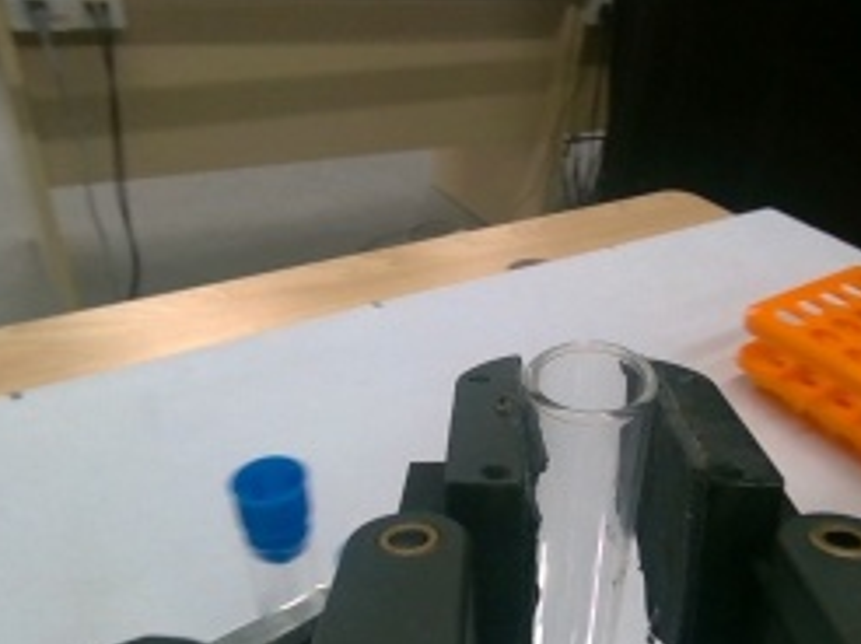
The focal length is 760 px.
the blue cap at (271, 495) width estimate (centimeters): 1.3
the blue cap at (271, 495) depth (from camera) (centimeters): 15.7
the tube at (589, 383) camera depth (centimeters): 10.7
